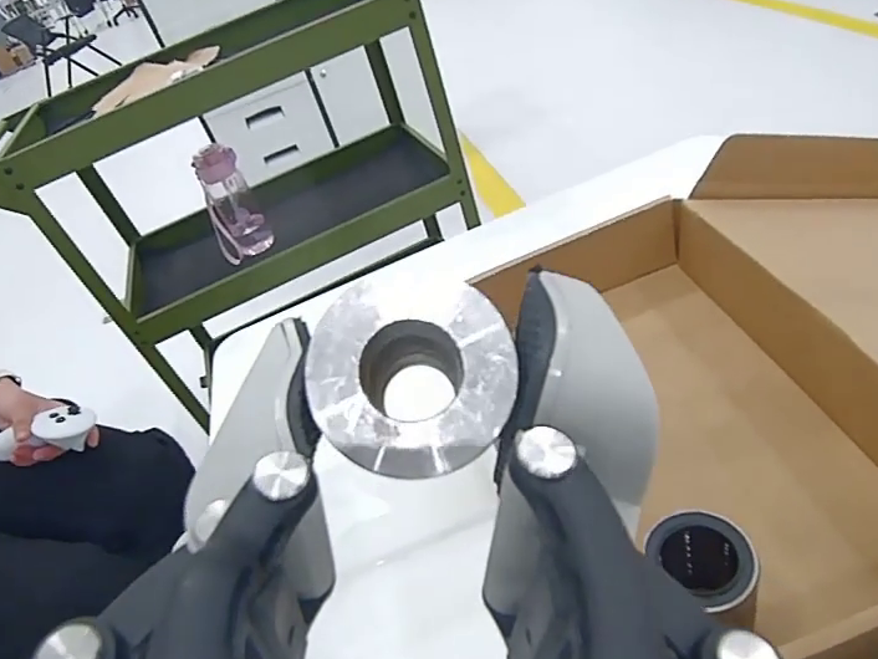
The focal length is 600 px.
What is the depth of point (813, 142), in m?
0.458
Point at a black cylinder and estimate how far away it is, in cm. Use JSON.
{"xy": [703, 560], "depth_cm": 28.5}
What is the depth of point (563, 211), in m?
0.620
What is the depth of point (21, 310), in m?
2.154
